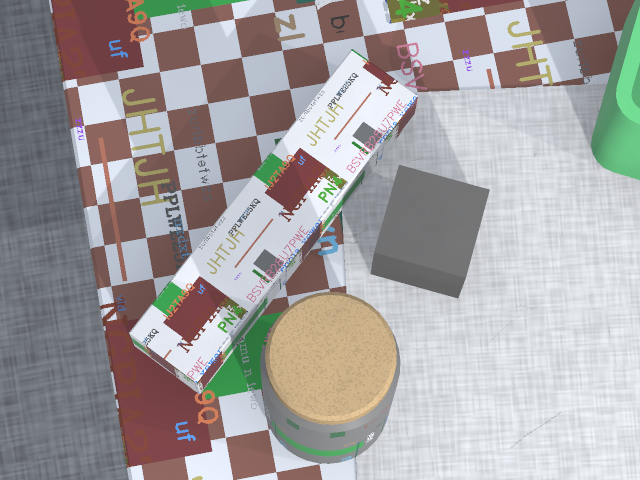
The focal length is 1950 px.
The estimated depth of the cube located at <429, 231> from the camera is 39.5 in.
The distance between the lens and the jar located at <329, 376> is 35.3 in.
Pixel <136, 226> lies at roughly 41.5 in from the camera.
